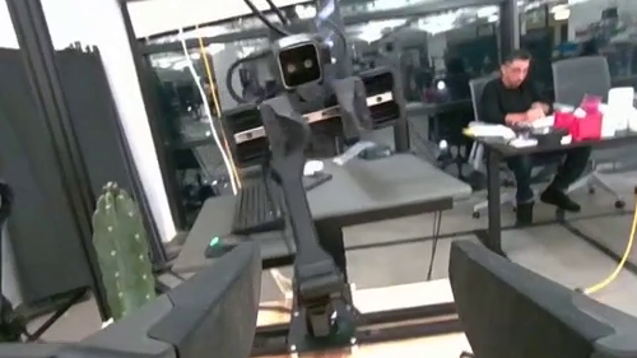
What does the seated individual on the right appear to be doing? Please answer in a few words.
Working with items at a table
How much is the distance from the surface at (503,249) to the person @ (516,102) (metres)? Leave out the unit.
1.22
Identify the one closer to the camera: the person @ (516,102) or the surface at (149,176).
person @ (516,102)
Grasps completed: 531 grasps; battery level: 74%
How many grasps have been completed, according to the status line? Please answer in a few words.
531 grasps
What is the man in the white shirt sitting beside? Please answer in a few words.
His shirt is black; he sits beside a table.
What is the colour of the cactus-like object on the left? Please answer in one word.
Green
